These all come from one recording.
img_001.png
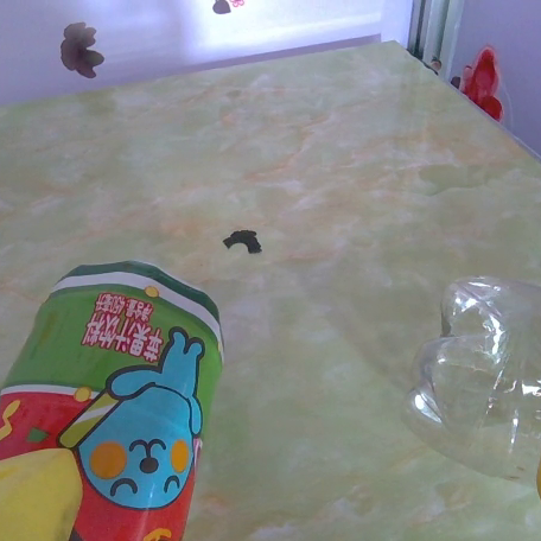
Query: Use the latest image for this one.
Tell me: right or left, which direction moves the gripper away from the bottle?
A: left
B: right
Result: B
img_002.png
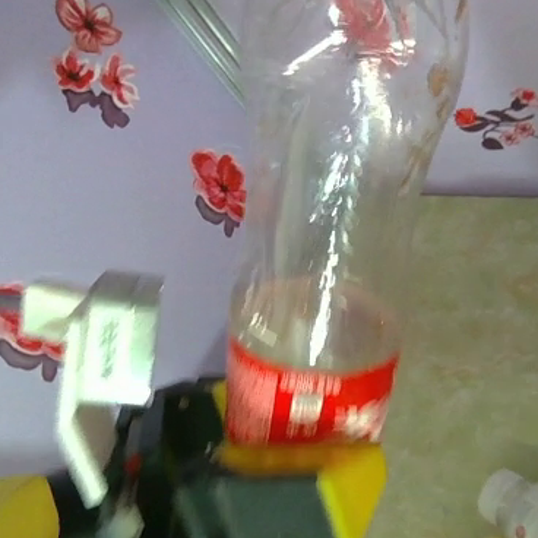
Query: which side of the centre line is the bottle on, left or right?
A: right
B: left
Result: A
